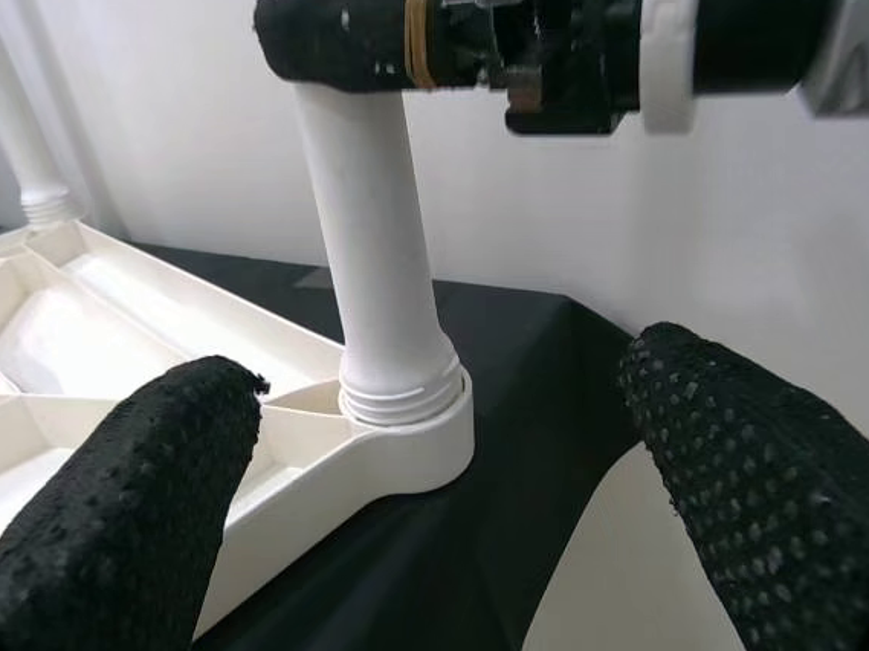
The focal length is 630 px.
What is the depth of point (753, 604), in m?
0.070
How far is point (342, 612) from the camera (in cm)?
21.8
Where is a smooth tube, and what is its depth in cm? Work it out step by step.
Pixel: (402, 367)
Endpoints: (328, 258), (425, 243)
Apparent span = sqrt((425 - 328)**2 + (258 - 243)**2) = 98 px
Actual span ~ 3.9 cm
Distance = focal length * actual span / apparent span = 630 * 3.9 / 98 = 25.1 cm
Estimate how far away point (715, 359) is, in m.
0.083
